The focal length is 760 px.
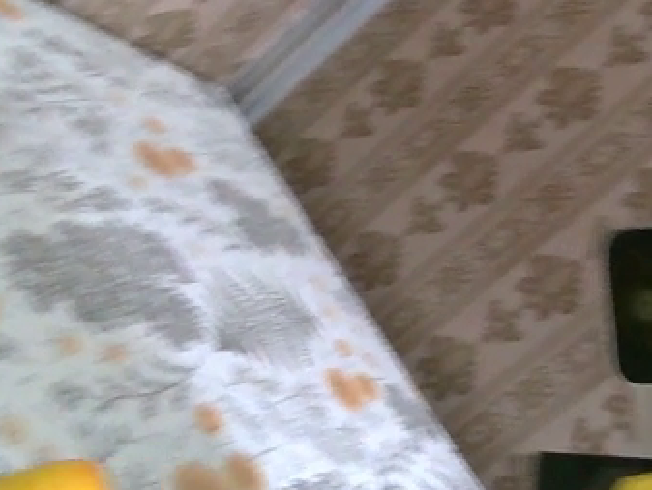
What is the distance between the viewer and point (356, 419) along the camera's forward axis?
1.951ft

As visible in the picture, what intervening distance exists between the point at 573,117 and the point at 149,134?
1.327ft

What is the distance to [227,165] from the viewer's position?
0.737m

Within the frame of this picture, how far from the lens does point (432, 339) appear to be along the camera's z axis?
0.781m

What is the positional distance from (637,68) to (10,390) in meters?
0.612

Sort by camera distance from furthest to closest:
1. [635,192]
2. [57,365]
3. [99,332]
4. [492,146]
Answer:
1. [492,146]
2. [635,192]
3. [99,332]
4. [57,365]

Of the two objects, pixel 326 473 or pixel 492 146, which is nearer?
pixel 326 473

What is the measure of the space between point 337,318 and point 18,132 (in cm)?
30.9

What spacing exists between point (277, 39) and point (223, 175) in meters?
0.235

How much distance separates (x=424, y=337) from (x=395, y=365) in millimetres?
72

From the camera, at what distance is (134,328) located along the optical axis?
1.517 feet

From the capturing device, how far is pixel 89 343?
42.5 cm

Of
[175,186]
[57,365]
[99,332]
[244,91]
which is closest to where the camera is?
[57,365]

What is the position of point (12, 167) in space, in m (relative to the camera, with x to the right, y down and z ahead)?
(-0.186, -0.047, 0.477)

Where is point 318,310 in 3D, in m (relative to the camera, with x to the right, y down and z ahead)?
(-0.005, 0.058, 0.676)

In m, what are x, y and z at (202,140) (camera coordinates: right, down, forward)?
(-0.115, -0.099, 0.732)

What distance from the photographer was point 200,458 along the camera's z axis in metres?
0.428

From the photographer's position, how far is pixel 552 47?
0.751m

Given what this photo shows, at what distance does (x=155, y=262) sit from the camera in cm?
52.6

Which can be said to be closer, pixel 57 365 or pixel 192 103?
pixel 57 365

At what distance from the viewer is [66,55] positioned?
24.83 inches

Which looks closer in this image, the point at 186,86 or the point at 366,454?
the point at 366,454

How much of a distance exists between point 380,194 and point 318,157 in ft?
0.305
